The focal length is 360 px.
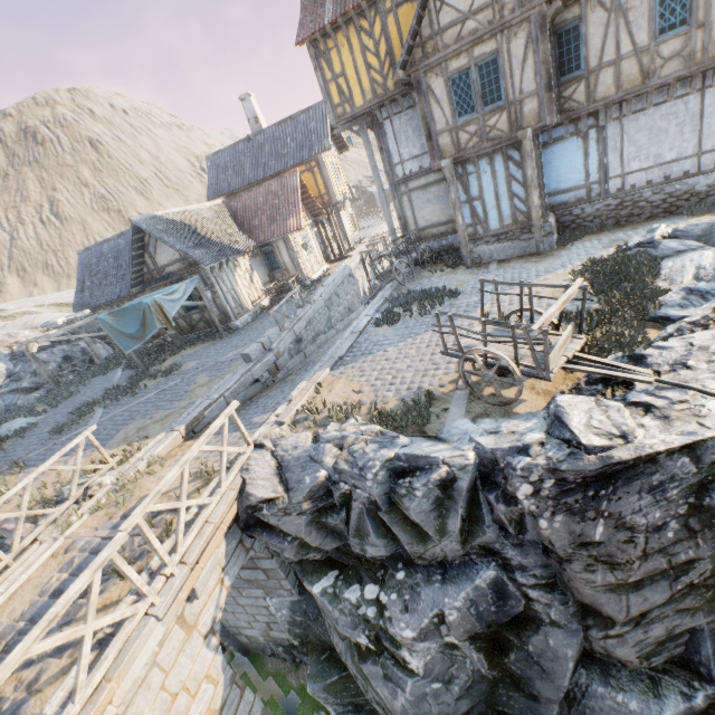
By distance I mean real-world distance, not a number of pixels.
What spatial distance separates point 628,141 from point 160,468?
17382mm

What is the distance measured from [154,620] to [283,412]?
4.53 m

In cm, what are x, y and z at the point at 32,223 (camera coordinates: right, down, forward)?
(-5986, -2462, 6594)

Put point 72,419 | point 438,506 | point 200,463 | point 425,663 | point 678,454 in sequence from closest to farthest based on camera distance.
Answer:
point 678,454
point 438,506
point 425,663
point 200,463
point 72,419

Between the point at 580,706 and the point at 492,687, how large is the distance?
4.59ft

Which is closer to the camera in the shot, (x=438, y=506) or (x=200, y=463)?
(x=438, y=506)

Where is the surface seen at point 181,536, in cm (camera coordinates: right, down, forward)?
(-272, 277, 552)

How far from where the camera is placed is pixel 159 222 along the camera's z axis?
1742 centimetres

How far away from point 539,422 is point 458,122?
1138 cm

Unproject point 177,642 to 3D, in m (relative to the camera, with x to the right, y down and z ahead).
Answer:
(-2.70, 4.28, 5.36)

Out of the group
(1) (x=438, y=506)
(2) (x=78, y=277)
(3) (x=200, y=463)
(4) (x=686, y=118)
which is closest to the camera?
(1) (x=438, y=506)

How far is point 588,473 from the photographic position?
4688mm

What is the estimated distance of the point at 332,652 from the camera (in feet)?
27.5

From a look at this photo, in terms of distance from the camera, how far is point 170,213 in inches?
728

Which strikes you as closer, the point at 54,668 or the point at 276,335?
the point at 54,668

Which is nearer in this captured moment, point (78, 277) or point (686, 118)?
point (686, 118)

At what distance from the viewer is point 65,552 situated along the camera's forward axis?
22.3ft

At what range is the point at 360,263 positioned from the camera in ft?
88.3

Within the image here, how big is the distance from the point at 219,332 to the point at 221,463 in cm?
1302

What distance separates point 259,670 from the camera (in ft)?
32.4

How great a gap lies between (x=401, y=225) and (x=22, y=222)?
270ft

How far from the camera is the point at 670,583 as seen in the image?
4980 mm

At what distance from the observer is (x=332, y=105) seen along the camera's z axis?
1518 cm
